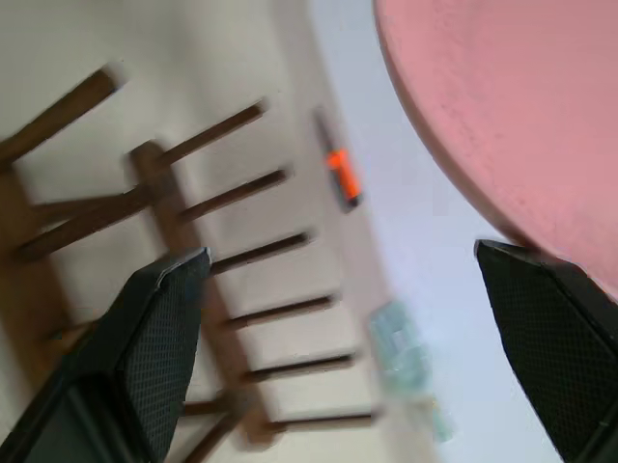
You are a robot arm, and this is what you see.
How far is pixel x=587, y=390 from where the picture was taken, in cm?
6.3 cm or so.

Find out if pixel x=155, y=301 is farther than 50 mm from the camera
yes

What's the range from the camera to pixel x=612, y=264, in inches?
Close to 4.8 in.

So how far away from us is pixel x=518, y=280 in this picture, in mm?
It's about 83 mm away.

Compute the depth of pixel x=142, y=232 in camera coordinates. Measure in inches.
8.6 in from the camera.

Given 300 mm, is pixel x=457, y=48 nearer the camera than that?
yes

